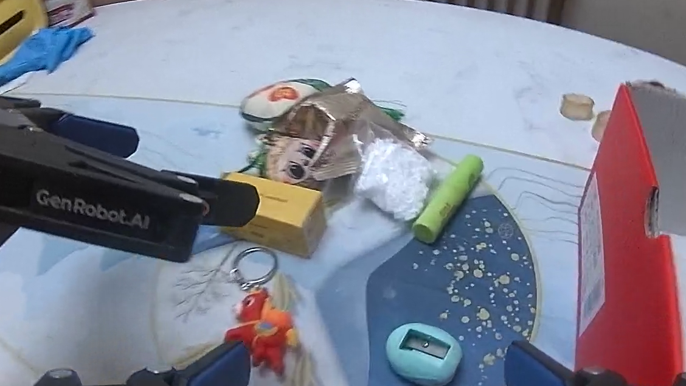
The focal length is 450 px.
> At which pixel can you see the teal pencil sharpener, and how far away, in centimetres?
424,355, 21.5 centimetres
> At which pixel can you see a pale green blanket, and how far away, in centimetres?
I'd need a view that shows the pale green blanket, and this one doesn't.
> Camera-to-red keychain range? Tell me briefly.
Somewhere near 22.9 centimetres.
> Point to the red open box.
634,251
